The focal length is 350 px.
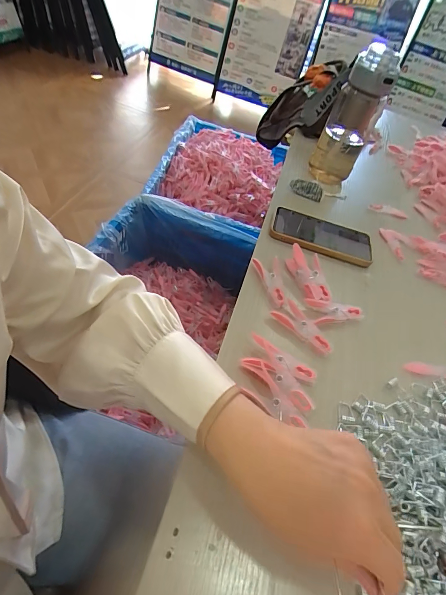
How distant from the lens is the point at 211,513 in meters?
0.274

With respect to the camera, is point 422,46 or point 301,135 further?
point 422,46

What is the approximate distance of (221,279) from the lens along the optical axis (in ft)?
3.718

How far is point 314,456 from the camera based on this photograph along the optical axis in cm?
22.8

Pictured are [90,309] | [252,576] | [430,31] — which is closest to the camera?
[252,576]

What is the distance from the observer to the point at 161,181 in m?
1.157

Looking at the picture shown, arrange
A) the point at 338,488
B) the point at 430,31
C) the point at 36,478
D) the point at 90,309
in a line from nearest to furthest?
the point at 338,488
the point at 90,309
the point at 36,478
the point at 430,31

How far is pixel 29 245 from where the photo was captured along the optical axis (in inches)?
10.39

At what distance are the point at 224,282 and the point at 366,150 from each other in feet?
1.825

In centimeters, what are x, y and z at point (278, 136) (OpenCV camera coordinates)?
(13.9, -40.2, 86.5)

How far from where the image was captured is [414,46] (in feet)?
6.533

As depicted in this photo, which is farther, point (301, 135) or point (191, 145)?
point (191, 145)

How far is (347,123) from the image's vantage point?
1.940 ft

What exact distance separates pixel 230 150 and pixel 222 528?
4.168ft

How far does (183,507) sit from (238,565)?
0.184 ft

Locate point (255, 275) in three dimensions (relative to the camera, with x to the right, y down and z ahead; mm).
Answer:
(42, -29, 450)

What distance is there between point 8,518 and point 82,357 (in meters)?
0.144

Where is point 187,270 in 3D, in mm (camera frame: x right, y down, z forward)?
(-114, -86, 1123)

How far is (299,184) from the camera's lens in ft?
1.935

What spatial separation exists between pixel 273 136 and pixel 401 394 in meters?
0.721

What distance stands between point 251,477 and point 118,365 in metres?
0.133

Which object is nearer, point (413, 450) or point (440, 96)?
point (413, 450)

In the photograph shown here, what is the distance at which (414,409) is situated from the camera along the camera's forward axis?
36.9 cm
